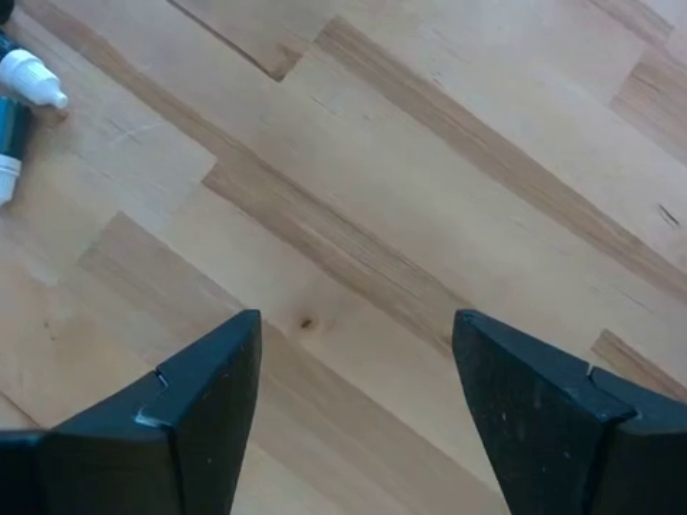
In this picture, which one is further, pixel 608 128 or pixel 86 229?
pixel 608 128

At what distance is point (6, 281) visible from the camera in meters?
0.188

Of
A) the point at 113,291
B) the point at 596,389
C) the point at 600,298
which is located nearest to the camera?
the point at 596,389

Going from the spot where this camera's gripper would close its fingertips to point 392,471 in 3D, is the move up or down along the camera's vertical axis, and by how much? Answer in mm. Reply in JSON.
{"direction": "down", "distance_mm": 72}

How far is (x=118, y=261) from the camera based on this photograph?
19.4cm

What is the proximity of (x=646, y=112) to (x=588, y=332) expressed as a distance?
11.0cm

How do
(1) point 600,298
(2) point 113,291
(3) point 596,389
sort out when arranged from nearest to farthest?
(3) point 596,389, (2) point 113,291, (1) point 600,298

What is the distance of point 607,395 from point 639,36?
234 millimetres

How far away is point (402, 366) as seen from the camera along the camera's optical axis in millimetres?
202

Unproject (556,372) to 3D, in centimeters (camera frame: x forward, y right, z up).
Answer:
(7.4, 3.3, -1.8)

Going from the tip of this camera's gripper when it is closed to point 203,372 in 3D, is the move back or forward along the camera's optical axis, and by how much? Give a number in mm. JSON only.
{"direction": "back", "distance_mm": 37}

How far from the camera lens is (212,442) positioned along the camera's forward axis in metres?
0.072

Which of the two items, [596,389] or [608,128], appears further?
[608,128]

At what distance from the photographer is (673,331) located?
21.7 centimetres

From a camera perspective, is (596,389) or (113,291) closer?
(596,389)

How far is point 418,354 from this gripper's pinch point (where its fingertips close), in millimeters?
101

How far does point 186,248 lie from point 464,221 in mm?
123

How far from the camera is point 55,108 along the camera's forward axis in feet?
0.645

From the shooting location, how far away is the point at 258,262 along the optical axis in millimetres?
200

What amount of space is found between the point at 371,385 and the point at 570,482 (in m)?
0.137

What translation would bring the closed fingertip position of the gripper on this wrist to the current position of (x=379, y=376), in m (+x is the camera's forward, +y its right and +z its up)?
(0.091, 0.009, -0.033)

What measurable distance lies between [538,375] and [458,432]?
0.143m

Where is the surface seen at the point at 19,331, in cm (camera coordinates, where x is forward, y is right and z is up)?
(18.6, -13.4, -3.1)

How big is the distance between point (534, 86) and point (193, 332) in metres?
0.192

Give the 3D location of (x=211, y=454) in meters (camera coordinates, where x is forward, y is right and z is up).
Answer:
(0.071, -0.021, -0.031)

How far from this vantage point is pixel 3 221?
0.623 feet

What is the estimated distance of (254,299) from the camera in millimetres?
198
